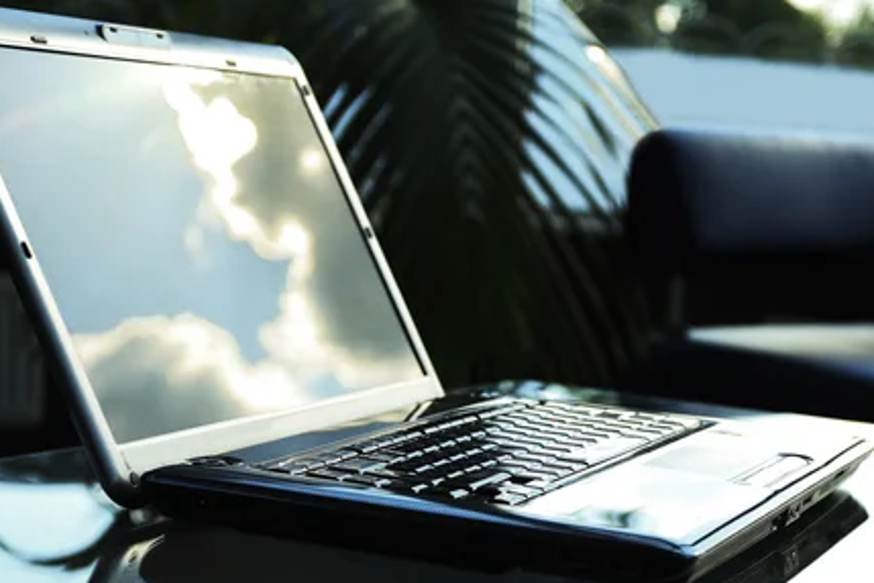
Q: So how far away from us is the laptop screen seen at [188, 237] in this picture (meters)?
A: approximately 1.012 meters
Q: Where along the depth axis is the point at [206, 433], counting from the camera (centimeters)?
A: approximately 96.7 centimeters
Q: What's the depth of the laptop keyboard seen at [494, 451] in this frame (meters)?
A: approximately 0.947 meters
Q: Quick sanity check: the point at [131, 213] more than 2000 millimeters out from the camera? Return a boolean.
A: false
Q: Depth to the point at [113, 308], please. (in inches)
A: approximately 37.4 inches
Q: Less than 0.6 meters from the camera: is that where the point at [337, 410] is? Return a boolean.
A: false
